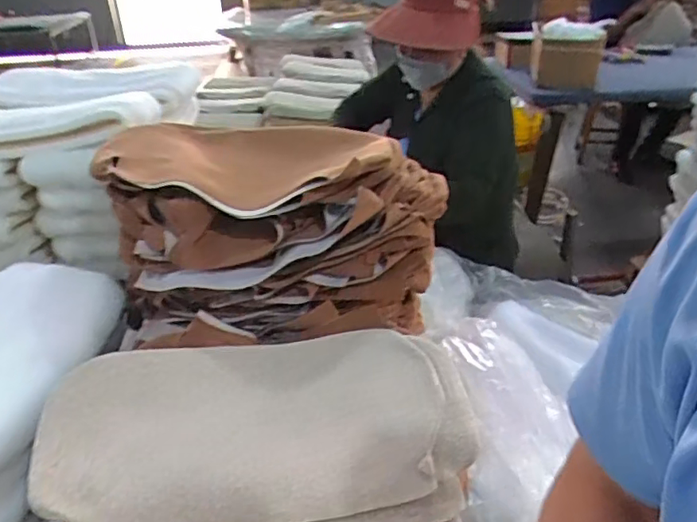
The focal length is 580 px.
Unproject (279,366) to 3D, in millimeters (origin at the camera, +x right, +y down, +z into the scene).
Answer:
(-91, 139, 765)

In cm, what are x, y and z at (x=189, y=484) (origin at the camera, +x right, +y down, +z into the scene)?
(-16.9, 23.8, 61.4)

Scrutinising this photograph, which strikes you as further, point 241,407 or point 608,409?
point 241,407

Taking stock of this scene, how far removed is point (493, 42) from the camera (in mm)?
2390

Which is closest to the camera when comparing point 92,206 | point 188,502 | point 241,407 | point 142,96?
point 188,502

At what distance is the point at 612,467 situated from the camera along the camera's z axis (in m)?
0.40

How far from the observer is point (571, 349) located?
4.207 feet

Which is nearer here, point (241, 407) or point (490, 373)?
point (241, 407)

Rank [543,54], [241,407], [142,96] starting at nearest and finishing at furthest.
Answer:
[241,407]
[142,96]
[543,54]

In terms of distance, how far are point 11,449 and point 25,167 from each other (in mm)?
522

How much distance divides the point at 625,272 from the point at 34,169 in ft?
6.96

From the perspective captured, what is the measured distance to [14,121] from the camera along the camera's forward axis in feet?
3.22

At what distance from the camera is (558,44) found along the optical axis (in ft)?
6.94

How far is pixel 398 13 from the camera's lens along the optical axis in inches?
48.84

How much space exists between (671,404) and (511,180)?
4.435ft

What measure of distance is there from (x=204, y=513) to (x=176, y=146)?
21.13 inches

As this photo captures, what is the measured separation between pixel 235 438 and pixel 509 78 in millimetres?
2071

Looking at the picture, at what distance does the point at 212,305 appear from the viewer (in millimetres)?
832

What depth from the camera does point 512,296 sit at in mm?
1459

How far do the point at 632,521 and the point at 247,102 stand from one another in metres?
2.55

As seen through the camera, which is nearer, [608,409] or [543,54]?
[608,409]

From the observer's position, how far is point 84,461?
623 mm

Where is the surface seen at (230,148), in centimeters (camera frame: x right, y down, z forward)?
(-18.4, -17.5, 90.0)
